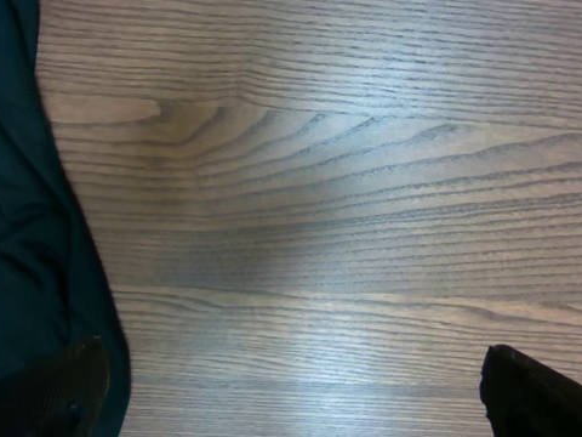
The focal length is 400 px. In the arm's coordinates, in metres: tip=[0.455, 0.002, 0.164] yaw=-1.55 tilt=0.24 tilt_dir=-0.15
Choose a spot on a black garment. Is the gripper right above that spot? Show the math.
Black garment: pixel (9, 291)
Where the gripper would land: (285, 215)
Error right in the image ~ -0.180 m
Error up in the image ~ -0.048 m
Image right, in the arm's axes = (cos(yaw), sin(yaw)) = (cos(-1.55), sin(-1.55)) = (0.021, -1.000)
Image up, in the arm's axes = (-sin(yaw), cos(yaw)) = (1.000, 0.021)
Move = error right * image right + error up * image up = -0.180 * (0.021, -1.000) + (-0.048) * (1.000, 0.021) = (-0.052, 0.179) m
New position = tip + move = (0.455, 0.002) + (-0.052, 0.179) = (0.403, 0.181) m
Distance to move = sqrt((-0.052)**2 + 0.179**2) = 0.186 m
Lined up (within 0.02 m)? 0.186 >= 0.02, so no
